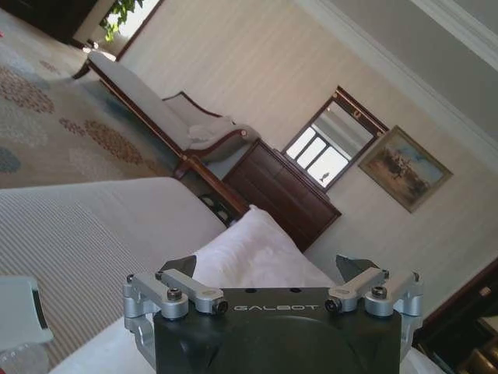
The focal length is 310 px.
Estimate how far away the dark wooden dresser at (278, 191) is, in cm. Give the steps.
Actual size ≈ 112.0 cm
Edges: (241, 158), (323, 231)
Size in the image = √((323 − 241)² + (231 − 158)²) = 110 px
Distance = focal length × actual size / size in the image = 310 × 112.0 / 110 = 315.6 cm
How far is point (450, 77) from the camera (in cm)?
282.6
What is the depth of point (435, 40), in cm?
255.9
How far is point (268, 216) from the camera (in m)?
1.74
